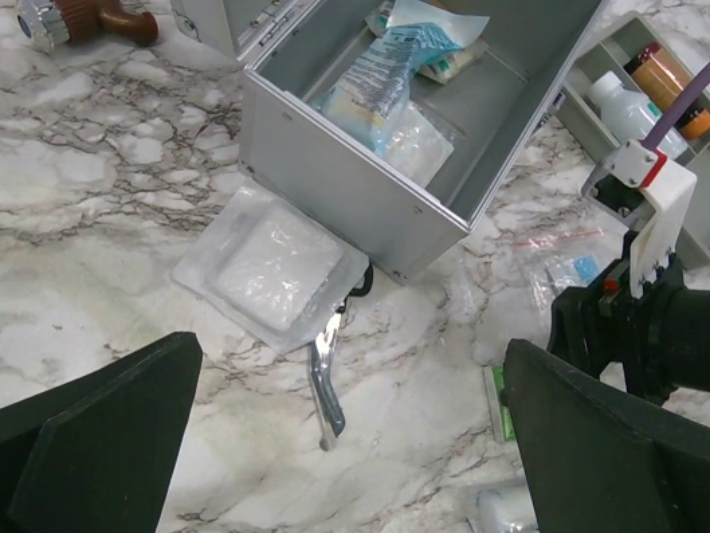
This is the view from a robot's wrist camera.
Operator: So how far away from us is the point at column 246, row 6 in this picture?
Robot: 28.6 centimeters
Operator: Where along the depth axis is the point at column 89, row 12, counting from the camera?
Robot: 38.6 centimeters
Operator: How far back from the lens is the point at column 426, row 67?
Robot: 45.2 centimeters
Operator: I need to know: is the point at column 169, row 149 over 20 centimeters from the camera?
Robot: Yep
Operator: Let me know the depth of the point at column 581, row 442.
Robot: 9.1 centimeters
Operator: Less than 20 centimeters from the camera: is that where the point at column 250, row 283 is?
Robot: Nope
Operator: Tell me how far into the scene the point at column 541, row 446 sits, measured from the camera.
Robot: 11.2 centimeters
Operator: How far is the point at column 246, row 6 located from the point at column 89, row 12?
Robot: 17.2 centimeters
